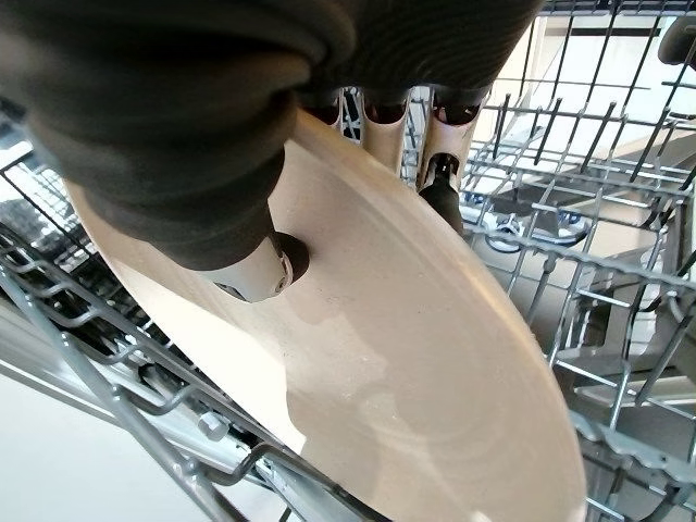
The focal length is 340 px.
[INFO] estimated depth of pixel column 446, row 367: 4 in
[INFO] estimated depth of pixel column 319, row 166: 3 in
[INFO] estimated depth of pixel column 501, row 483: 5 in
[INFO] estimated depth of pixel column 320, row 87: 3 in
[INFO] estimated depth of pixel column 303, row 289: 5 in
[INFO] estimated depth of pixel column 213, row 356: 8 in
